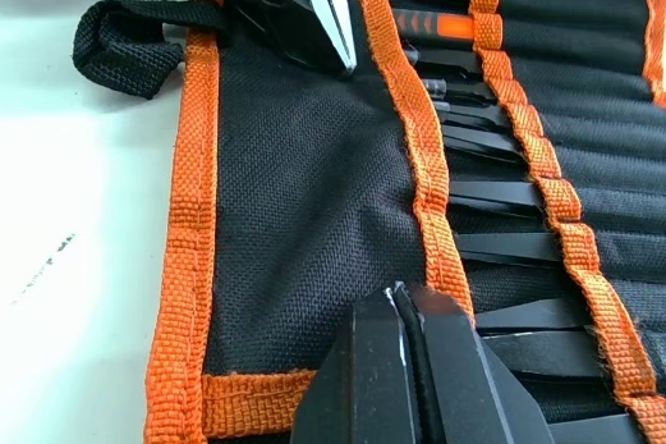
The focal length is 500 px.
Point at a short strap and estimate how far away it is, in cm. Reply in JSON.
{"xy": [129, 42], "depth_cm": 13.1}
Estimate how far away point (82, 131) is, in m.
0.13
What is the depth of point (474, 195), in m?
0.13
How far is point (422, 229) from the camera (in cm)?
11.2
